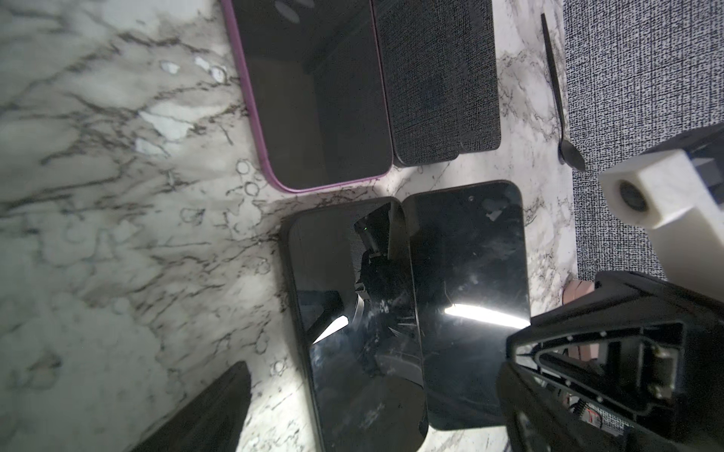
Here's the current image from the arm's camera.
Q: Is point (97, 199) nearer the camera than the purple-cased phone seen at (313, 98), or is it the reverse? Reply in plain English.
A: Looking at point (97, 199) and the purple-cased phone seen at (313, 98), the camera sits closer to point (97, 199).
Q: Estimate the distance from the camera to point (404, 57). Use centimetres. Reply in plain English.
A: The depth of point (404, 57) is 14.8 cm.
Q: Please report the distance between the lens and point (172, 295). Use centimetres. Reply in plain English.
A: Point (172, 295) is at a depth of 8.6 cm.
Q: Which of these is closer to the viewer: point (612, 285) or point (366, 239)? Reply in plain English.
A: The nearer to the camera, of point (612, 285) and point (366, 239), is point (366, 239).
Q: How far are point (172, 295) and the purple-cased phone seen at (313, 98) from each other (centimetres)? Reply in plain English.
A: A straight line from point (172, 295) to the purple-cased phone seen at (313, 98) would be 8.9 cm long.
